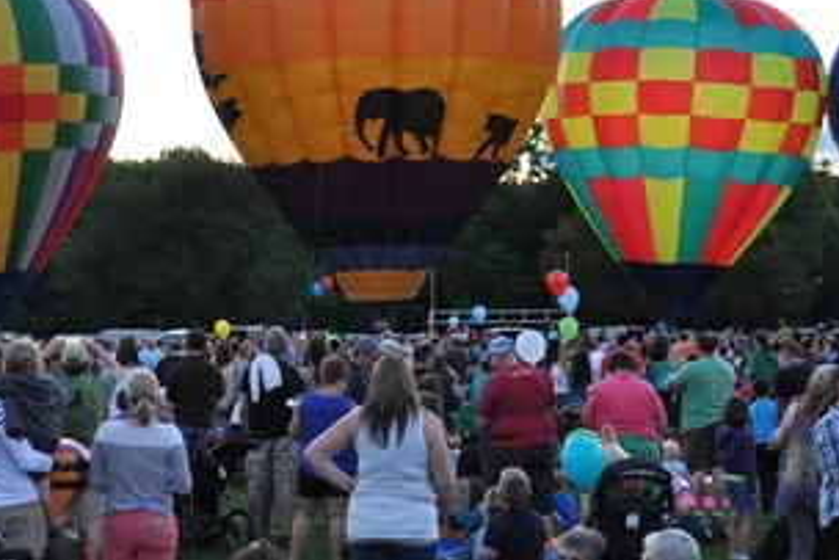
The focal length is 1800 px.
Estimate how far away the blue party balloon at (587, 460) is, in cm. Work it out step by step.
Endpoints: (587, 429), (587, 492)
Actual span ≈ 33.7 cm
Span in pixels = 492 - 429 = 63 px
Distance = focal length * actual span / span in pixels = 1800 * 33.7 / 63 = 962.9 cm
